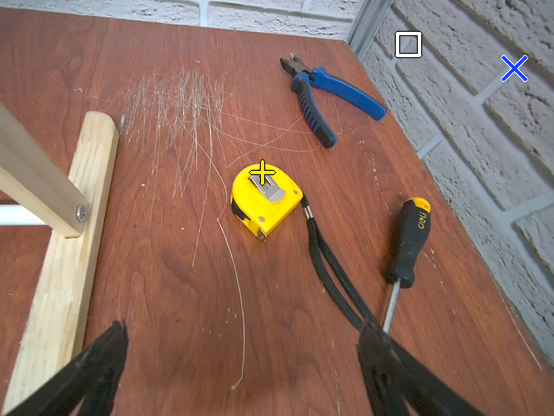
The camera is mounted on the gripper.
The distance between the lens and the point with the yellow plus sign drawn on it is twenty centimetres.
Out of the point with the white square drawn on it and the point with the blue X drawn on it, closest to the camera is the point with the blue X drawn on it.
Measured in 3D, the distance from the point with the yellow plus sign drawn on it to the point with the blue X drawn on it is twenty-nine centimetres.
